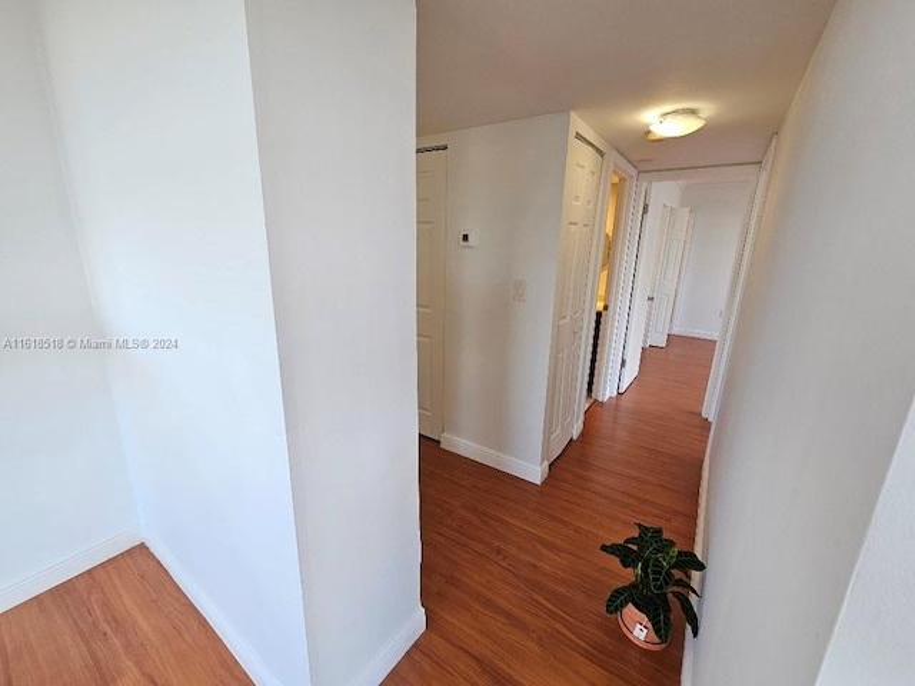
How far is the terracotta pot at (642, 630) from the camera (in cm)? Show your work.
Edges: (625, 606), (659, 650)
Physical span ≈ 21.4 cm
Span in the image = √((659 - 625)² + (650 - 606)²) = 56 px
Focal length ≈ 380 px
Distance from the camera = focal length · physical span / span in the image = 380 · 21.4 / 56 = 145.2 cm
